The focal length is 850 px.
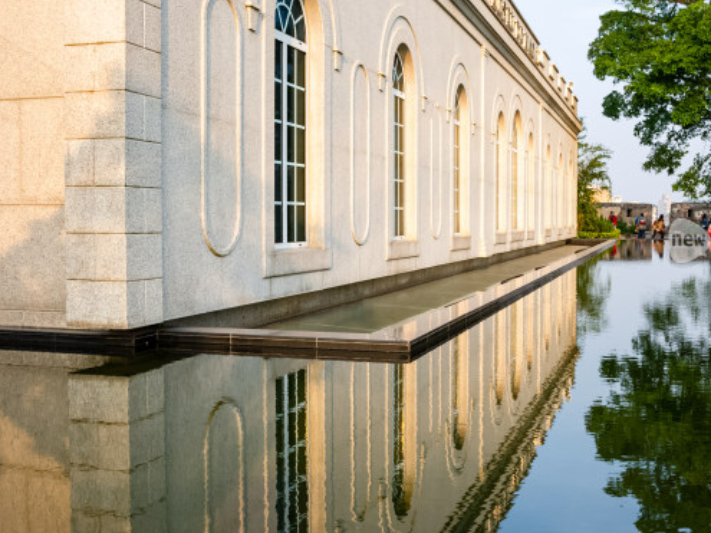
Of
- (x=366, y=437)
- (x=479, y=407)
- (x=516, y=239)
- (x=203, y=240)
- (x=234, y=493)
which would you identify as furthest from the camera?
(x=516, y=239)

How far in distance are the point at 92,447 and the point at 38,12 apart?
539 cm

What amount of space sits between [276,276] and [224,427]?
5291 millimetres

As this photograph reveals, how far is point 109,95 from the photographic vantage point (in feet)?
25.6

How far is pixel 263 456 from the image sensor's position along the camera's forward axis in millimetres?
4657

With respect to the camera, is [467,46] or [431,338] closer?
[431,338]

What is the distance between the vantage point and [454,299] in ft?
41.6

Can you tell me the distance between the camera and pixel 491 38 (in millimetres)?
22955

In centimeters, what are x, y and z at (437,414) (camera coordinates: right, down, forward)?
(55, 99, 569)

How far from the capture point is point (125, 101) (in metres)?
7.76

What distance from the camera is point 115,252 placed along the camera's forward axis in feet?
25.8

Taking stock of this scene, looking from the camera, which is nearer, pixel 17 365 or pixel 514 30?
pixel 17 365

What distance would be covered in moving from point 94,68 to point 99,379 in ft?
9.56

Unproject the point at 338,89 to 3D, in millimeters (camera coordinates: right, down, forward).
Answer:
(-248, -2575, 12290)

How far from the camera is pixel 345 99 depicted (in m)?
12.5

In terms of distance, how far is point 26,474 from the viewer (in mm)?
4410

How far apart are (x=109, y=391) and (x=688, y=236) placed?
1967 inches

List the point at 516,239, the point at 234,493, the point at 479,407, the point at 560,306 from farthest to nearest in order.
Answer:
the point at 516,239 > the point at 560,306 > the point at 479,407 > the point at 234,493

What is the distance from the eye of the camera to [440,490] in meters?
4.14

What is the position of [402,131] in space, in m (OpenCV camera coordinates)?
(0.91, -2.58, 16.07)

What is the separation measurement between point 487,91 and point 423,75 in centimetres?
652

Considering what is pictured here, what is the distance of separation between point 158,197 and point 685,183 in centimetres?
3734

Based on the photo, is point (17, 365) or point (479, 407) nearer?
point (479, 407)
